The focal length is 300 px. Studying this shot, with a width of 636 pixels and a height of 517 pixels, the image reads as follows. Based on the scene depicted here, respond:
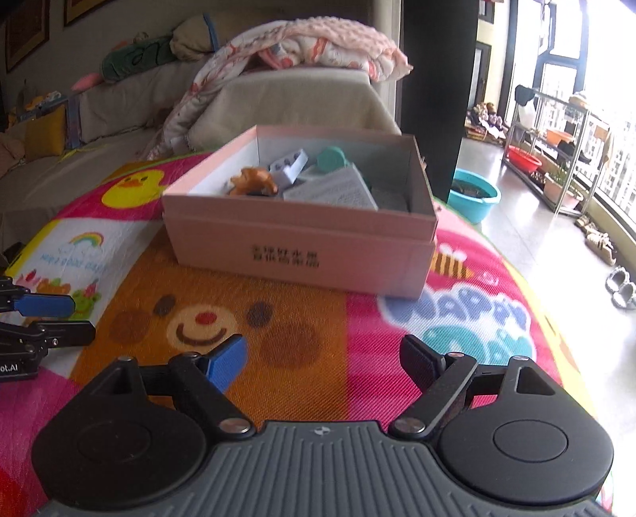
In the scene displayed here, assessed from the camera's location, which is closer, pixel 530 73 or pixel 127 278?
pixel 127 278

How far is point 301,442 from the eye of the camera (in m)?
0.052

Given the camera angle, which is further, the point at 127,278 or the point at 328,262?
the point at 127,278

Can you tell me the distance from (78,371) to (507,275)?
376 millimetres

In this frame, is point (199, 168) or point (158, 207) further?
point (158, 207)

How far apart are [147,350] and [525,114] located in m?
2.740

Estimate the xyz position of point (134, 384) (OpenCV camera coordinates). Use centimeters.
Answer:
(-5.4, 3.3, 6.8)

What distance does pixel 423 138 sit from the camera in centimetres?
92.1

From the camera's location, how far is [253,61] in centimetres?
43.7

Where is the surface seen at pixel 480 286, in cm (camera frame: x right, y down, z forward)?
(13.2, 1.4, 22.3)

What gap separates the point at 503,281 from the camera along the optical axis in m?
0.240

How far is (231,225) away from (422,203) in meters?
0.143

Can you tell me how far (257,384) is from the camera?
6.22 inches

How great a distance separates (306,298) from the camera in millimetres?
210

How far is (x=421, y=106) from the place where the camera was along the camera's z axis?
829 millimetres

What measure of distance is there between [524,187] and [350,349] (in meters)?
2.285

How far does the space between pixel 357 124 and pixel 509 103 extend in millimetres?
3480

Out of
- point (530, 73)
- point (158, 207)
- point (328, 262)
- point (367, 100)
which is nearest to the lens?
point (328, 262)

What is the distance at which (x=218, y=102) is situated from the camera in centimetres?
41.2

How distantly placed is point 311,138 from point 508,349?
0.990ft

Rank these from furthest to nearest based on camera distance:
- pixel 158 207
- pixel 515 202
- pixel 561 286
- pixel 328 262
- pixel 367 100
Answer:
pixel 515 202 → pixel 561 286 → pixel 367 100 → pixel 158 207 → pixel 328 262

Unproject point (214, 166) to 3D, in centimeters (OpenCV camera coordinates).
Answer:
(-10.2, -9.7, 25.8)

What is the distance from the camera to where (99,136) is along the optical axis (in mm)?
1004
